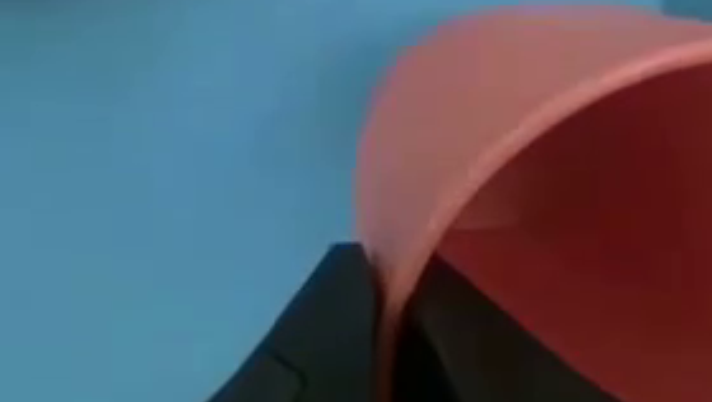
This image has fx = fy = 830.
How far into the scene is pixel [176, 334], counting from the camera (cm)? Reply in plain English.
Pixel [176, 334] sits 19.6 centimetres from the camera.
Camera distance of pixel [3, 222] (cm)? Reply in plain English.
Pixel [3, 222] sits 18.3 centimetres from the camera.
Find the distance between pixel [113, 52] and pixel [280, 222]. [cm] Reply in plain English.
Measured in 3D, the distance from pixel [113, 52] to pixel [280, 222] is 5.4 centimetres.
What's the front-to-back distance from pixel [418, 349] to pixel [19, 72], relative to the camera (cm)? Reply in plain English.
The depth of pixel [19, 72] exceeds that of pixel [418, 349] by 9.5 centimetres.
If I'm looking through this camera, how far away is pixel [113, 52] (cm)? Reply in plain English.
From the lens, pixel [113, 52] is about 17.9 centimetres away.
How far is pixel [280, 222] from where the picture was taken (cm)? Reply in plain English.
Pixel [280, 222] sits 19.5 centimetres from the camera.
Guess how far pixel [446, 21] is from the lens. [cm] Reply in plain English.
Pixel [446, 21] has a depth from the camera of 19.1 centimetres.
